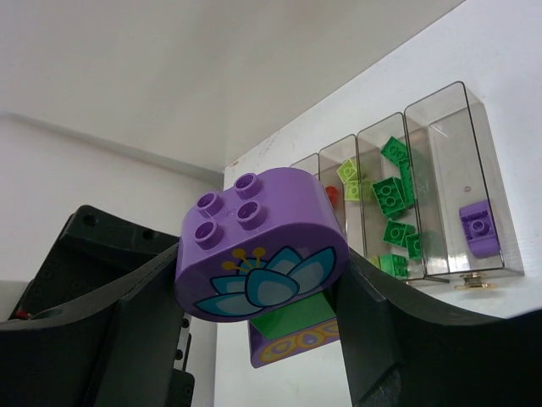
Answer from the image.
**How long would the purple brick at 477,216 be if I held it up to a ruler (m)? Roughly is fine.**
It's about 0.06 metres long.

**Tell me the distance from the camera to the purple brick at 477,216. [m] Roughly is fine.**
Approximately 0.38 metres.

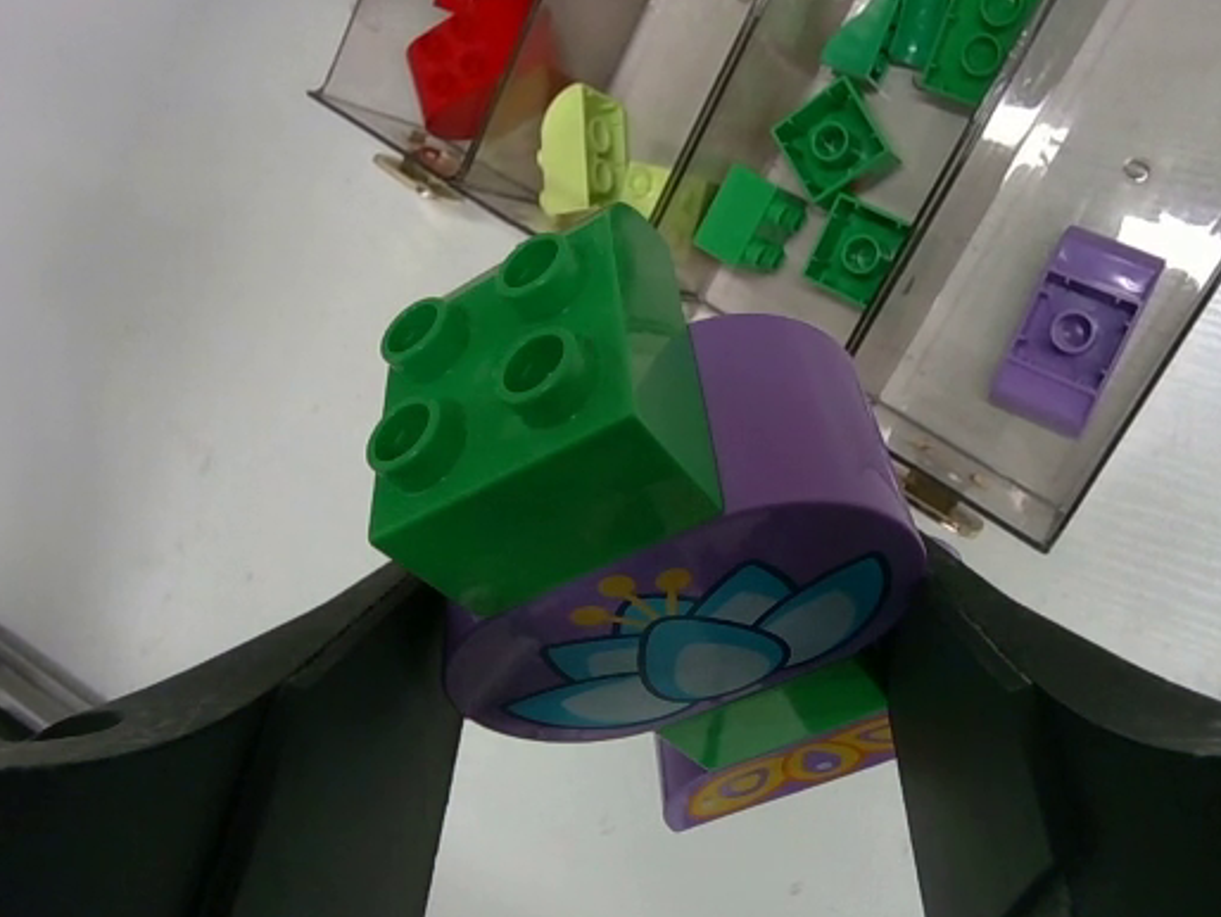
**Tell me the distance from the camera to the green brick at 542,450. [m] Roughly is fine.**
Approximately 0.09 metres.

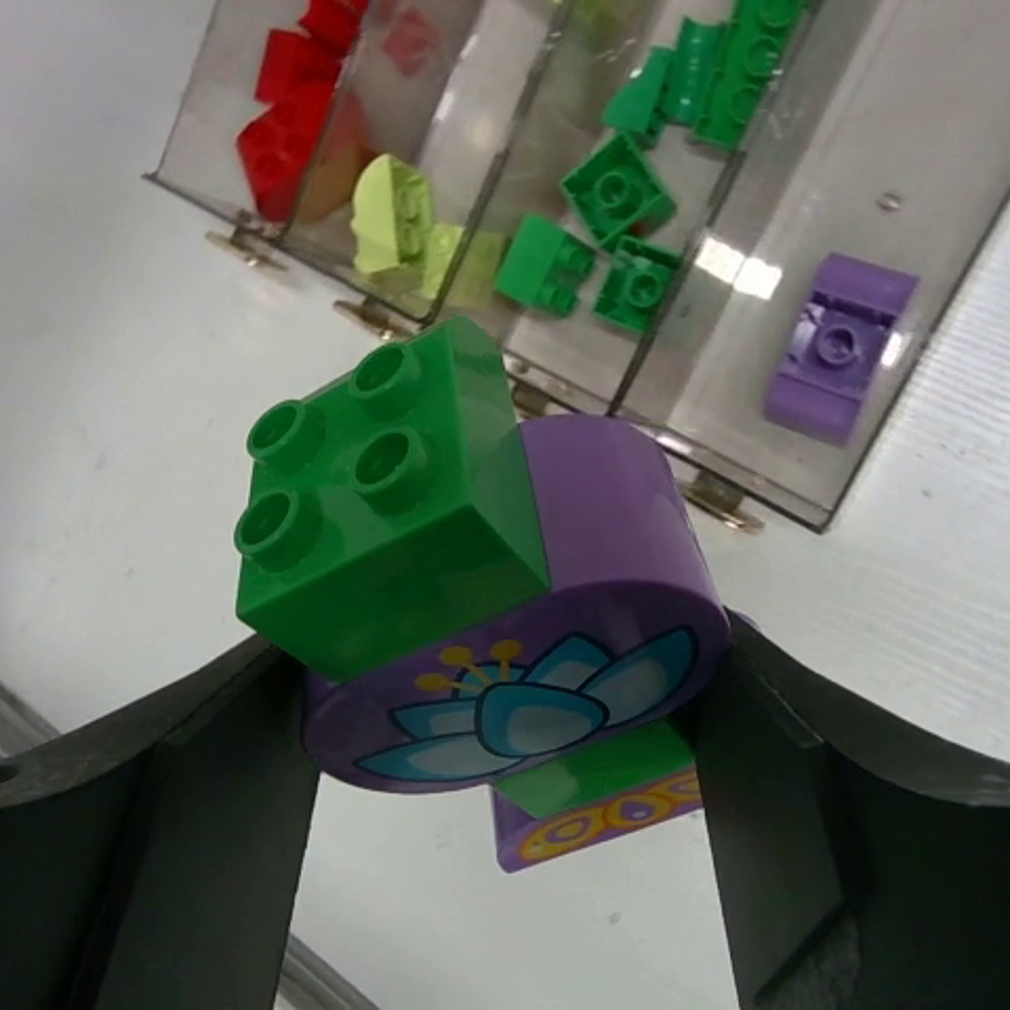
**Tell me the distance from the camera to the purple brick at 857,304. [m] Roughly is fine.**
Approximately 0.28 metres.

